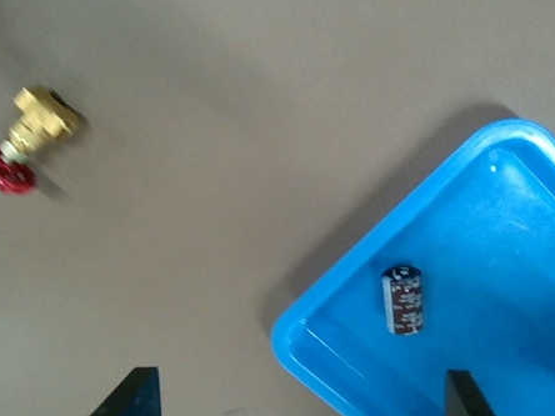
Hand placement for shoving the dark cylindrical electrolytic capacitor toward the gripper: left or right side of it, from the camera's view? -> right
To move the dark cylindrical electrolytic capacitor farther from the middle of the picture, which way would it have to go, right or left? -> right
